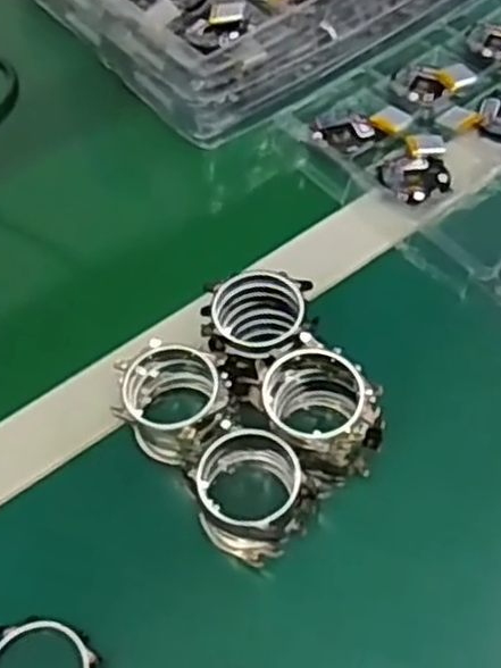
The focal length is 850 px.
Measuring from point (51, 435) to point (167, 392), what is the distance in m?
0.062

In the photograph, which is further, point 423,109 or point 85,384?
point 423,109

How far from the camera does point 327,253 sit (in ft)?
1.626

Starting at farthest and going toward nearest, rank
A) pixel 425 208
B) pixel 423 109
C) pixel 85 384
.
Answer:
pixel 423 109, pixel 425 208, pixel 85 384

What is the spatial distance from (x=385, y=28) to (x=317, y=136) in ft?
0.413

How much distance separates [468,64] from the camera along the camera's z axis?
575 mm

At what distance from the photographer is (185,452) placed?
15.90 inches

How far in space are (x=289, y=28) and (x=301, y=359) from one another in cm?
26.2

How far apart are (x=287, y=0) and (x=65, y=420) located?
318 mm

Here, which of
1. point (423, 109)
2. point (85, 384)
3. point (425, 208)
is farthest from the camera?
point (423, 109)

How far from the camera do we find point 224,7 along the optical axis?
0.555 meters

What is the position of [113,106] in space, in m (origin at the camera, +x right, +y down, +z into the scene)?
(-0.111, -0.184, 0.676)

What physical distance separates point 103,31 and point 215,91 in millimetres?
109

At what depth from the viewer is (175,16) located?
0.568 metres

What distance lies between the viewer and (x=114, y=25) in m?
0.581

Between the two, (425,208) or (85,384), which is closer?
(85,384)

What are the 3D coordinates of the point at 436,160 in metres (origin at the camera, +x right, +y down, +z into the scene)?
(0.116, -0.108, 0.526)

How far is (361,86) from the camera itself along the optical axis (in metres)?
0.574

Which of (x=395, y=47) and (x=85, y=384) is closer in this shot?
(x=85, y=384)

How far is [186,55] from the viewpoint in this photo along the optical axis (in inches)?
20.46

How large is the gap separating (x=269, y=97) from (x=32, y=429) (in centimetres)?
28.1

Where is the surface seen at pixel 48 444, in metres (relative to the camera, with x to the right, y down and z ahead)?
(-0.101, 0.055, 0.431)

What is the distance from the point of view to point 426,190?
51.2 cm
